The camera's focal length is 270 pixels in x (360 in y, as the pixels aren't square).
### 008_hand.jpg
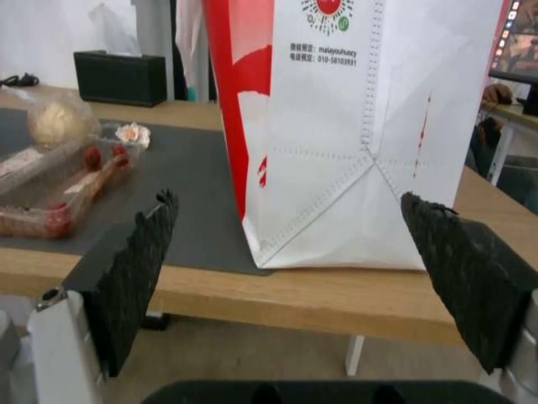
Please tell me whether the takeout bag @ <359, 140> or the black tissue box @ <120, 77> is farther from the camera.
It would be the black tissue box.

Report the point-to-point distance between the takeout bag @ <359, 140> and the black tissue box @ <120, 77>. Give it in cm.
They're about 73.2 cm apart.

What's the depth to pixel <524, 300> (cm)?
That's 7.0 cm.

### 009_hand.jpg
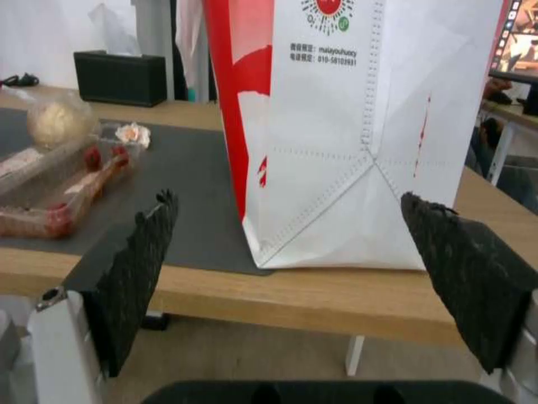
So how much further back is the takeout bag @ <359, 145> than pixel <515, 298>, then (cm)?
by 17.7 cm

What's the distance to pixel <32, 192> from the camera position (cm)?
The depth is 34.7 cm.

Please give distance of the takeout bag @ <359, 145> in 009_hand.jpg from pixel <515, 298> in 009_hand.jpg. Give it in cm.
My estimate is 18.6 cm.

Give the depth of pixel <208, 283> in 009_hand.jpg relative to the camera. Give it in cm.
I'd say 26.6 cm.

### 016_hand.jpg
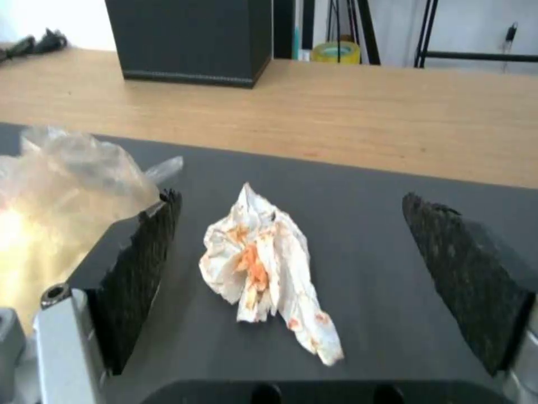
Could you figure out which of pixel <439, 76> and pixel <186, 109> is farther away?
Pixel <439, 76>, by depth.

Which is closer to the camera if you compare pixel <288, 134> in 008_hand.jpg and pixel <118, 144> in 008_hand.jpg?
Pixel <288, 134> in 008_hand.jpg is closer.

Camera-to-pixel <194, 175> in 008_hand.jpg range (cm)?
It's roughly 44.5 cm from the lens.

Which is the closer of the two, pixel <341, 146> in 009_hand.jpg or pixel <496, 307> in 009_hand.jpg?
Going with pixel <496, 307> in 009_hand.jpg.

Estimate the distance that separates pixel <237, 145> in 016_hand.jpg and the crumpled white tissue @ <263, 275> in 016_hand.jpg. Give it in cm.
My estimate is 15.2 cm.

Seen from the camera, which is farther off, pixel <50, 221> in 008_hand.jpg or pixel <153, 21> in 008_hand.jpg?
Pixel <153, 21> in 008_hand.jpg is farther.

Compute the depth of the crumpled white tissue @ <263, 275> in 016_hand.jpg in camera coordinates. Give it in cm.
Maybe 13.6 cm.

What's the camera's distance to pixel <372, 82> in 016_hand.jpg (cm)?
The depth is 37.4 cm.

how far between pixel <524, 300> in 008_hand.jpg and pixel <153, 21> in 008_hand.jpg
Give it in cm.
102.0 cm or so.

